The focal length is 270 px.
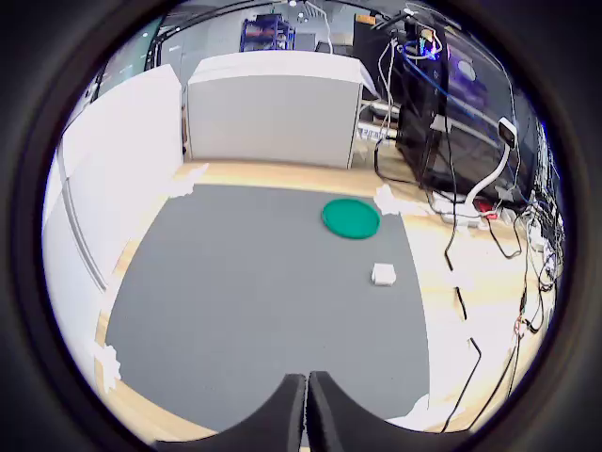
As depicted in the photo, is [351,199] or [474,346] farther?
[351,199]

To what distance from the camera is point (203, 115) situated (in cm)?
43.7

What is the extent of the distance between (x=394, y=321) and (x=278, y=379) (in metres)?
0.141

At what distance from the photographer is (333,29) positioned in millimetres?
3135

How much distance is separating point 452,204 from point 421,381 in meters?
0.344

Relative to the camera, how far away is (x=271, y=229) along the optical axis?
0.363 meters

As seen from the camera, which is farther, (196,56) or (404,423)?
(196,56)

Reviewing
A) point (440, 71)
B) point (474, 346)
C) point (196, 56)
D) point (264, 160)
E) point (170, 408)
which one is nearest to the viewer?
point (170, 408)

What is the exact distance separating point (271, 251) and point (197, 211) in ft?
0.479

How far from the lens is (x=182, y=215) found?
375 mm

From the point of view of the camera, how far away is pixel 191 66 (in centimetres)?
270.7

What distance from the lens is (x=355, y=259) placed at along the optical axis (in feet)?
1.091

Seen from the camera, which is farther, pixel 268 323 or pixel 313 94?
pixel 313 94

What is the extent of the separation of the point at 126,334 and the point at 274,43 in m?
4.219

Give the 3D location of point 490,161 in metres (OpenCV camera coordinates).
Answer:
(0.422, -0.163, 0.404)

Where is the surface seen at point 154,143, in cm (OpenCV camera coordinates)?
(-26.3, -15.9, 36.3)

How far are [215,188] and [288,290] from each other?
0.237 meters

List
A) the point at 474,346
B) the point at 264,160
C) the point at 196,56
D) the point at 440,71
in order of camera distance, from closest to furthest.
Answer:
the point at 474,346 < the point at 440,71 < the point at 264,160 < the point at 196,56

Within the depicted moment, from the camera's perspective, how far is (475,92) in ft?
0.975

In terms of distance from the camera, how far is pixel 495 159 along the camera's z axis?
0.396m

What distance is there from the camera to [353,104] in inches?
16.24

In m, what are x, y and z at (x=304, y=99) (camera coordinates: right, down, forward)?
(0.001, -0.236, 0.412)

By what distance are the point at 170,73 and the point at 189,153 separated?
0.222 m
